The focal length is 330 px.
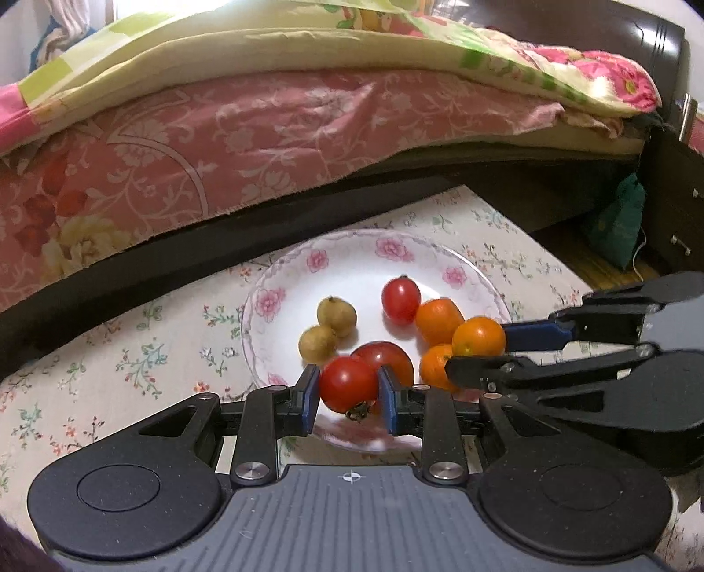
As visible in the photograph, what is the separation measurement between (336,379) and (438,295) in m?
0.145

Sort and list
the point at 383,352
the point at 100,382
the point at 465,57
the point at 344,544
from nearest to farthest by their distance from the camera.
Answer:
the point at 344,544 < the point at 383,352 < the point at 100,382 < the point at 465,57

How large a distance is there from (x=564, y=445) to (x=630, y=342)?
0.354ft

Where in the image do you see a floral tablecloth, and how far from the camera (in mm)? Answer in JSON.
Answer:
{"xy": [132, 352], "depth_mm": 219}

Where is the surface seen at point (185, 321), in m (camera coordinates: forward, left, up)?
(0.244, 0.135, -0.020)

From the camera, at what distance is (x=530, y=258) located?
0.314 metres

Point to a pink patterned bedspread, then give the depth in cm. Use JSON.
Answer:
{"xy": [264, 132], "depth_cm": 24.0}

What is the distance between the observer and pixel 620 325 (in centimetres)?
12.3

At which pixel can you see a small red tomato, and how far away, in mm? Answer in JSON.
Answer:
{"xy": [348, 384], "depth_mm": 140}

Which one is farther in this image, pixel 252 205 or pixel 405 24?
pixel 405 24

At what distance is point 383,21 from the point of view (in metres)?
0.430

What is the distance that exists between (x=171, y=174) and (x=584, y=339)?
0.306 metres

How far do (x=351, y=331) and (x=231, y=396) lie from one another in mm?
98

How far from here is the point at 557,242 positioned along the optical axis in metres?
0.836

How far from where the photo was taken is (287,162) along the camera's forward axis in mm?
257

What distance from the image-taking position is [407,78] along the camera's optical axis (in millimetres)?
282

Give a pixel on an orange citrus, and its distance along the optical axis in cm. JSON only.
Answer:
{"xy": [438, 319], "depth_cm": 20.9}

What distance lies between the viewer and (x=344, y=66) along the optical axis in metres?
0.258

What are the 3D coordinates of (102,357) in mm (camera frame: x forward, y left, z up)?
(211, 205, -50)

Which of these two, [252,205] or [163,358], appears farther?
[252,205]

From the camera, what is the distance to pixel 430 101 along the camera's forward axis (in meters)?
0.293
